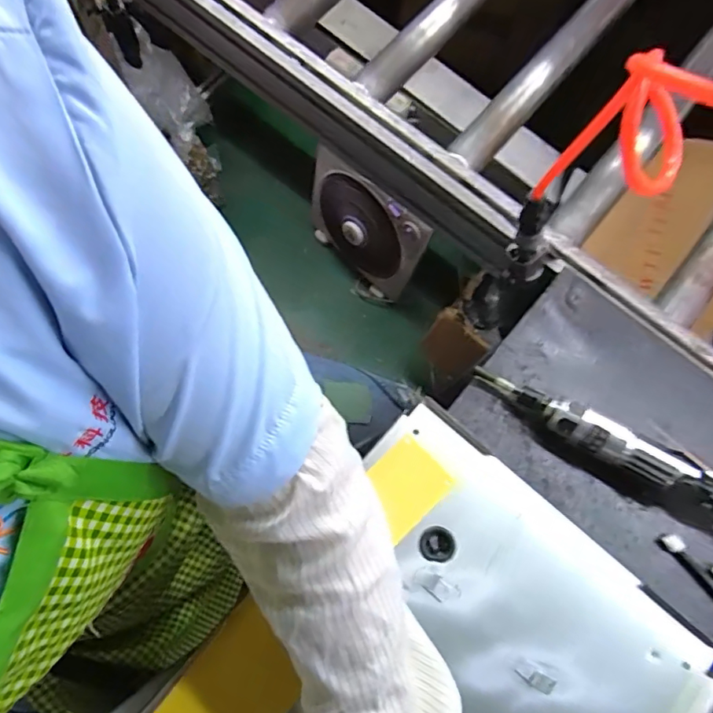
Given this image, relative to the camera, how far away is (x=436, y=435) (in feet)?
1.48

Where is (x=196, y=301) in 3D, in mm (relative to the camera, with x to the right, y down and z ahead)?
(-67, -22, 212)

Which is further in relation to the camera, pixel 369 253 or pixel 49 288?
pixel 369 253

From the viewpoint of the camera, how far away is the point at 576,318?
55.8 centimetres

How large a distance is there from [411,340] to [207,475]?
1.09 metres

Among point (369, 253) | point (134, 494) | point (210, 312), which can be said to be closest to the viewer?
point (210, 312)

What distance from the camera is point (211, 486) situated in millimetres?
251

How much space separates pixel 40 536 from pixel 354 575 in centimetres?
15.9

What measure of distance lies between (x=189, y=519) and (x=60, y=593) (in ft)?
0.88

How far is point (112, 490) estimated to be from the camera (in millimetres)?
241

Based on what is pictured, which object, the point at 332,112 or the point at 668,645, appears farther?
the point at 332,112

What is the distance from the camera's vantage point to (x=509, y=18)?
1.33 metres

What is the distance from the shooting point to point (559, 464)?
1.652 feet

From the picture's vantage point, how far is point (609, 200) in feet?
2.08

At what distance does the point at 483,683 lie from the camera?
1.298ft

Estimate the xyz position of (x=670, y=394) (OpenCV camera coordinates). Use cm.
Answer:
(31.5, 4.2, 54.6)

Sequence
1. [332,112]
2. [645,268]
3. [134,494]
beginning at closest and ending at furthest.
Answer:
[134,494], [332,112], [645,268]

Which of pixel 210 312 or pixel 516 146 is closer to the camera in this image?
pixel 210 312

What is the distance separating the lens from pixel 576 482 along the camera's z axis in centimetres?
49.7

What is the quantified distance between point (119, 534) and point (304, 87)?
21.92 inches

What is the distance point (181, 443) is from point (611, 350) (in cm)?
46.8

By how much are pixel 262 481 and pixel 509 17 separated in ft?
4.74

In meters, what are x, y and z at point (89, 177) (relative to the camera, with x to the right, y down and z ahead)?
(-0.086, -0.056, 0.163)
